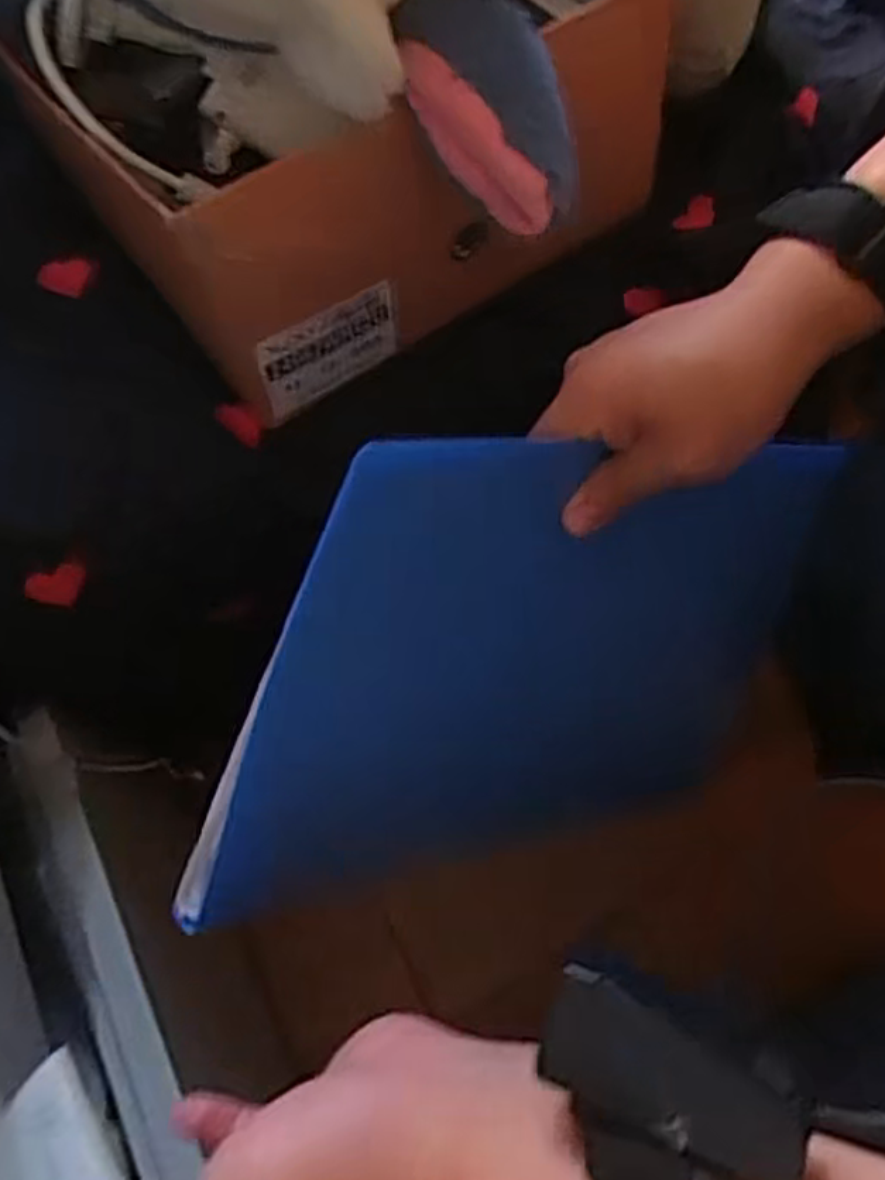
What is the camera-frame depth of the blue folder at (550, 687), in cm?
43.4
